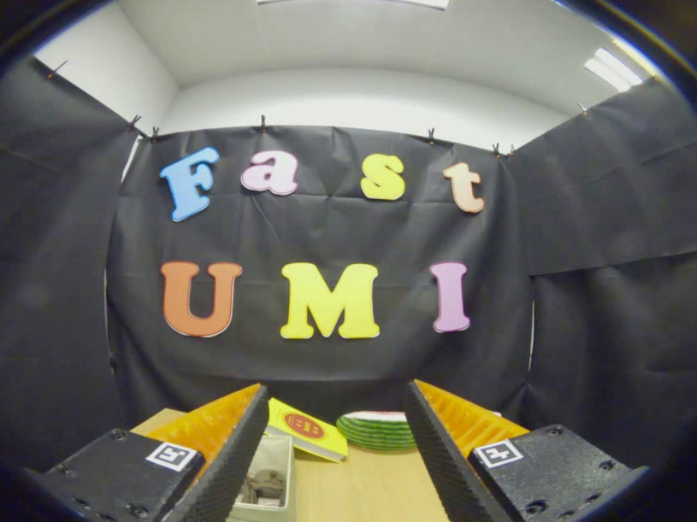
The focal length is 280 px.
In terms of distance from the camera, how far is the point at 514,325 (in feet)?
3.465

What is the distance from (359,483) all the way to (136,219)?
137.9 cm

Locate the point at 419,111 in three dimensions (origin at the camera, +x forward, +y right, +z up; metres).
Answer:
(1.502, 0.455, 1.094)

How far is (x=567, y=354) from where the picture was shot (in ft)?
2.726

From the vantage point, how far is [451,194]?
3.996ft

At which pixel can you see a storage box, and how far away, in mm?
[270, 489], 367 mm

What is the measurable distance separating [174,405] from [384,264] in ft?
3.497

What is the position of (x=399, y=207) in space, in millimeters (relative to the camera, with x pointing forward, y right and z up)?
(1174, 221, 267)

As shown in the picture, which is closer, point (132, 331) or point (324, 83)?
point (132, 331)

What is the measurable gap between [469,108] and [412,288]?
5.234ft

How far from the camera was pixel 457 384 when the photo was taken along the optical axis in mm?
983

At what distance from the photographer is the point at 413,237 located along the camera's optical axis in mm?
1131

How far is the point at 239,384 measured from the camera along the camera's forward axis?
85.7cm

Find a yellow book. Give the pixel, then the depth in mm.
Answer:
[308,431], 621 mm

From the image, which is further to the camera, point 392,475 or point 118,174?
point 118,174

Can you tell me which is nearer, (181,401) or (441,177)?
(181,401)

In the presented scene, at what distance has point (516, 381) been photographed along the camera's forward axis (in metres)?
0.997

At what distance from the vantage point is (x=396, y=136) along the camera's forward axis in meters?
1.312

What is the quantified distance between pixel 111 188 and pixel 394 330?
56.31 inches
